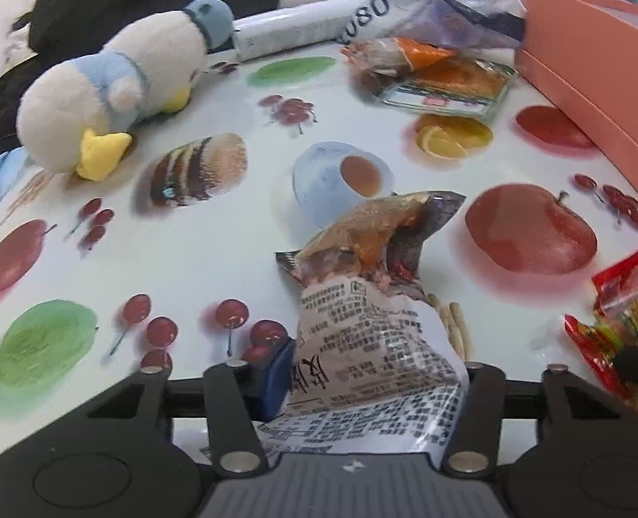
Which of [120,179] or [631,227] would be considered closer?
[631,227]

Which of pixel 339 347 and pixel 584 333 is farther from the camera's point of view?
pixel 584 333

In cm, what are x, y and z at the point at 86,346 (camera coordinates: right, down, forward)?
(-13.0, 4.8, 18.3)

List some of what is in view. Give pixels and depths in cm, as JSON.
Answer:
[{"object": "fruit-print tablecloth", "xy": [191, 253], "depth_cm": 22.7}]

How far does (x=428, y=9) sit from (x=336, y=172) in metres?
0.25

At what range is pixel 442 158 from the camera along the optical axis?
263mm

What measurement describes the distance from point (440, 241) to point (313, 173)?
0.10m

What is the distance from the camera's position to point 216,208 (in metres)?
0.25

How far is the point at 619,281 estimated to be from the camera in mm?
150

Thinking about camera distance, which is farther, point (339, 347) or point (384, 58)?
point (384, 58)

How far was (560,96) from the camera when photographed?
0.30 m

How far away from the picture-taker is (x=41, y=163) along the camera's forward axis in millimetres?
273

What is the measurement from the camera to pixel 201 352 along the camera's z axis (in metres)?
0.18

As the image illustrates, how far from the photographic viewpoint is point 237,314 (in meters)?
0.19

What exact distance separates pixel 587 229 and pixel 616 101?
129 mm

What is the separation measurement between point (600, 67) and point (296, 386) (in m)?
0.33

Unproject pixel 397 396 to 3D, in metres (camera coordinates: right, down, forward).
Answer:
(0.020, 0.037, 0.098)

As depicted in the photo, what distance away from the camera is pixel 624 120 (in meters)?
0.22
